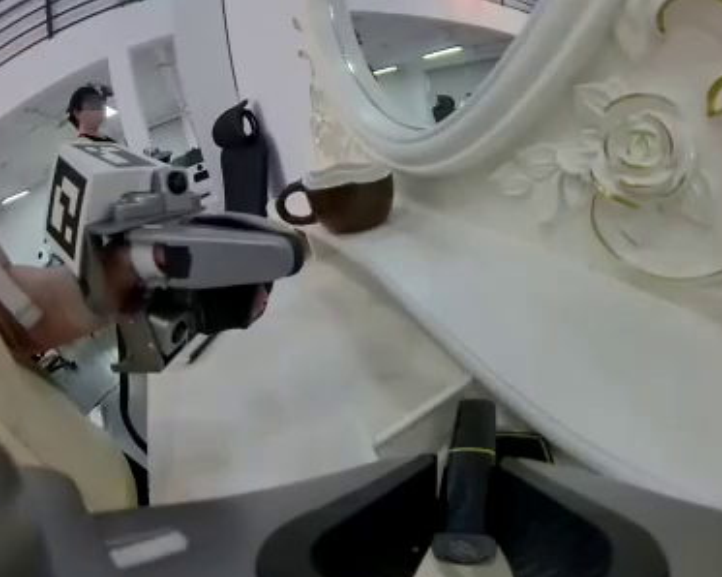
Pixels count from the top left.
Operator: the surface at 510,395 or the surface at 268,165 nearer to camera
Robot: surface at 510,395
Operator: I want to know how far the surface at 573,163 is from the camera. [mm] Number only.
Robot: 158
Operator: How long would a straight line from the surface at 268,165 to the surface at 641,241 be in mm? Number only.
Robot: 1180
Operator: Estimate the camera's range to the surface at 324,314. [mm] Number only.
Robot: 392
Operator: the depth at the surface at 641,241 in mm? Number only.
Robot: 129
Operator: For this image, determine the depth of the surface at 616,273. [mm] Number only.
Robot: 155
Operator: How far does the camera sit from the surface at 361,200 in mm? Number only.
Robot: 316
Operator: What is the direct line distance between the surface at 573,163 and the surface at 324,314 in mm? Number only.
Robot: 324
